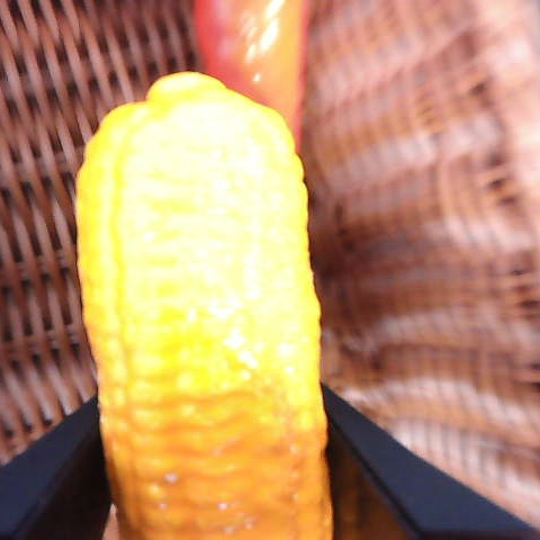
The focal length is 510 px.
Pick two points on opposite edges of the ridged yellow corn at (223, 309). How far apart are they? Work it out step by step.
Real size ≈ 4.0 cm
Edges: (85, 324), (317, 299)
Apparent size = √((317 − 85)² + (324 − 299)²) = 233 px
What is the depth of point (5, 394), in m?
0.14
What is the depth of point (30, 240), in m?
0.14
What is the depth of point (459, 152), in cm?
10.6
